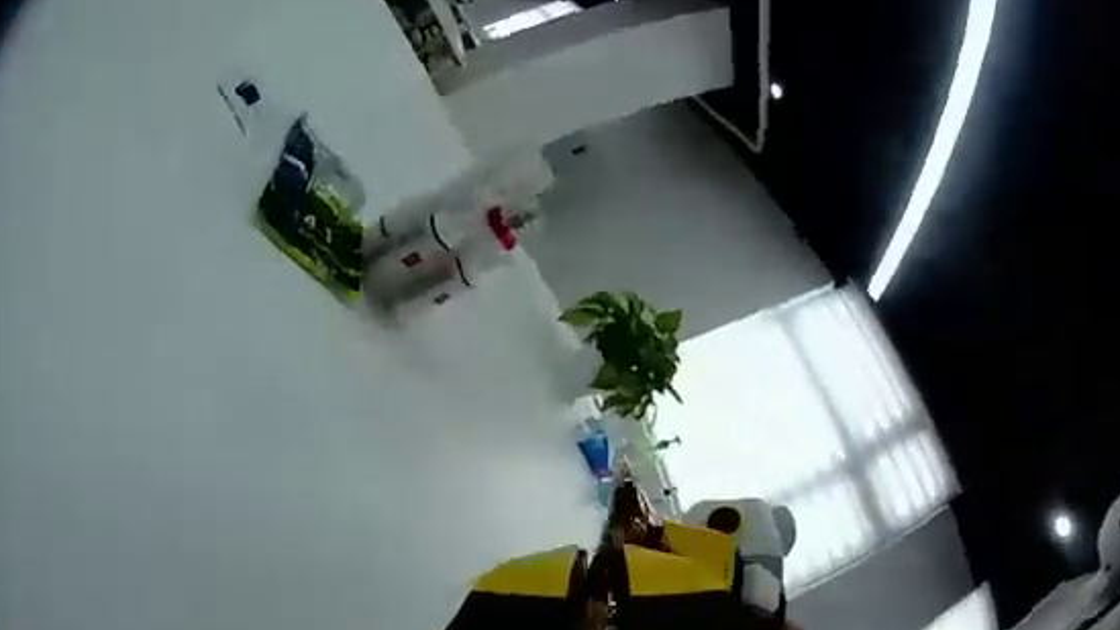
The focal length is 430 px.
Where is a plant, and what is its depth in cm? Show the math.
Position in the image: (637, 339)
Edge pixels: (612, 294), (656, 393)
Apparent size = √((656 − 612)² + (393 − 294)²) = 108 px
True size ≈ 31.3 cm
Depth = focal length × true size / apparent size = 430 × 31.3 / 108 = 124.6 cm
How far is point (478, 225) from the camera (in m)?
0.353
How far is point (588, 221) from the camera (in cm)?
313.7
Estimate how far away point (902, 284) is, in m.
2.394
